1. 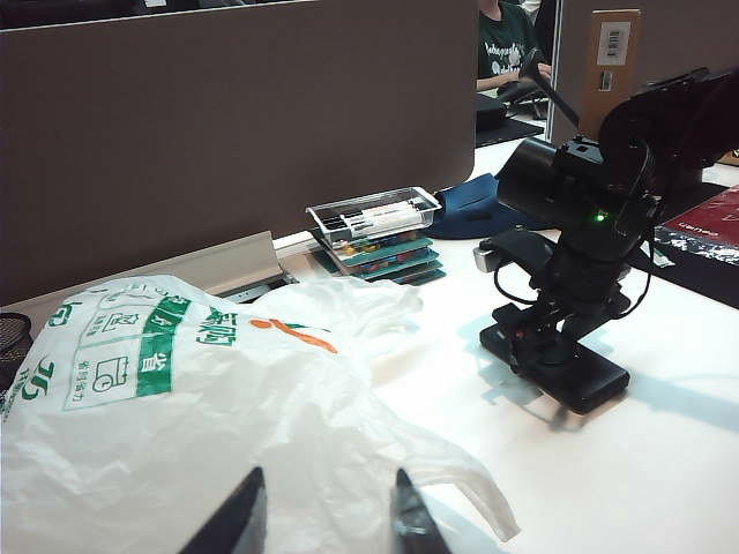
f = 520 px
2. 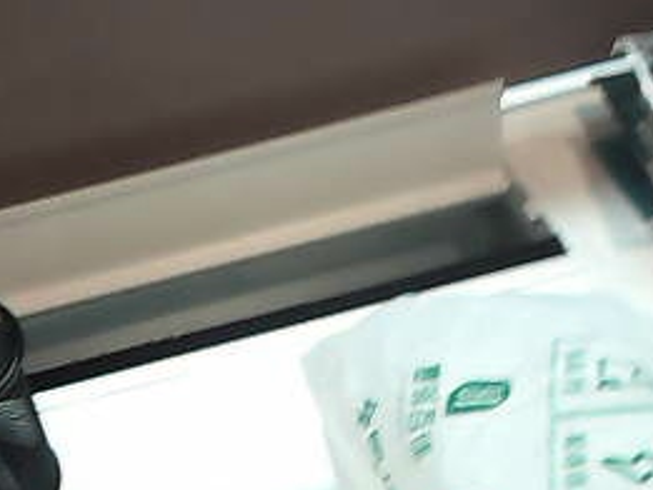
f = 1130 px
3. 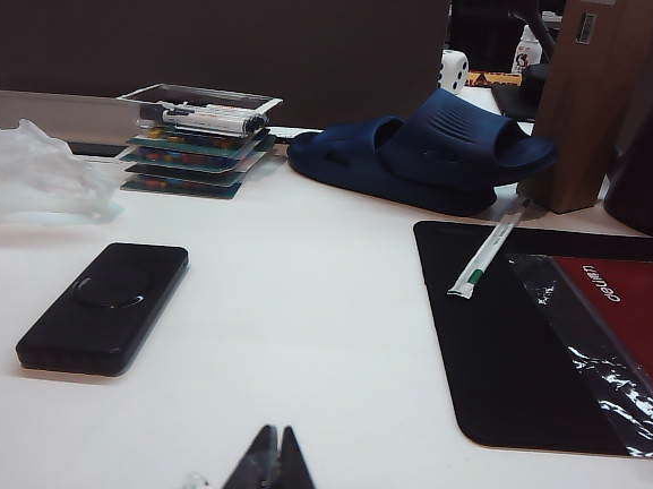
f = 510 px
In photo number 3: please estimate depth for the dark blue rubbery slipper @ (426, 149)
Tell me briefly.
The camera is 55.6 cm from the dark blue rubbery slipper @ (426, 149).
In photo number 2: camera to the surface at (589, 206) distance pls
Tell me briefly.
Maybe 69.2 cm.
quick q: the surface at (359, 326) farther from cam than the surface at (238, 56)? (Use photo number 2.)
no
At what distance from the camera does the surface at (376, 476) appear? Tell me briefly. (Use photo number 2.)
Approximately 41.9 cm.
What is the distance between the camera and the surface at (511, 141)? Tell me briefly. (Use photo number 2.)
I'd estimate 74.5 cm.
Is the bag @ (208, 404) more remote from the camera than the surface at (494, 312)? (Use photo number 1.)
no
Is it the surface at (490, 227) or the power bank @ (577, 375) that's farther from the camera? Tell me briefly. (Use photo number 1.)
The surface at (490, 227) is the more distant one.
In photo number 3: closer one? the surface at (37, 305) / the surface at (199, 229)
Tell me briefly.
The surface at (37, 305), I think.
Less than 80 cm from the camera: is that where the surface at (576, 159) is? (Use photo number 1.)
yes
